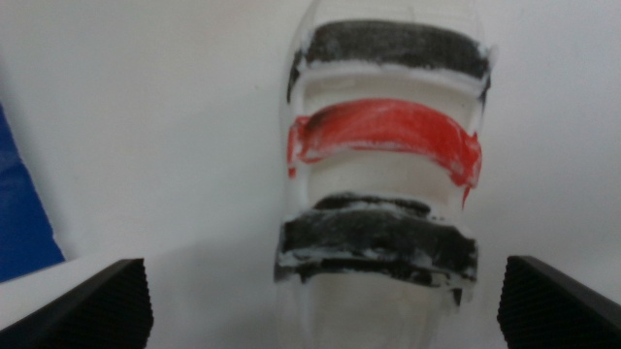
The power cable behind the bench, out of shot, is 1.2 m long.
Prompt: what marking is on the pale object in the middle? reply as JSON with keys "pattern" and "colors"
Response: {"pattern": "bands across it", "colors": ["black", "red"]}

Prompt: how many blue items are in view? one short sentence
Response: There is one blue item in view.

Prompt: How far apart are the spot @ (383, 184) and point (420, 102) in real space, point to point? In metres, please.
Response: 0.026 meters

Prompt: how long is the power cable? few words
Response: 1.2 m long

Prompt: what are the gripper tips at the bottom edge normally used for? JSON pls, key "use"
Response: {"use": "grasping and holding objects"}

